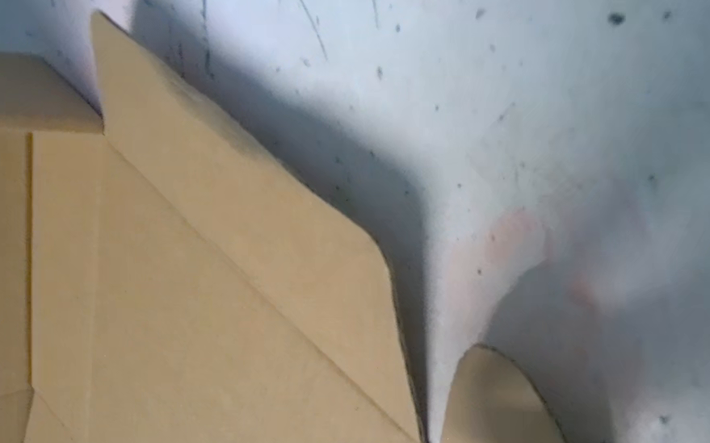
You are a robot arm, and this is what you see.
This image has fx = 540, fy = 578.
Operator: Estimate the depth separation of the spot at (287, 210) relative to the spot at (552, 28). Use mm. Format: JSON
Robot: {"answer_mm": 54}
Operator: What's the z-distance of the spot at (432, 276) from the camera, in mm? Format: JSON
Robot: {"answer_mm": 121}
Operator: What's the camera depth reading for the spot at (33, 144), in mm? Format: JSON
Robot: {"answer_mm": 243}
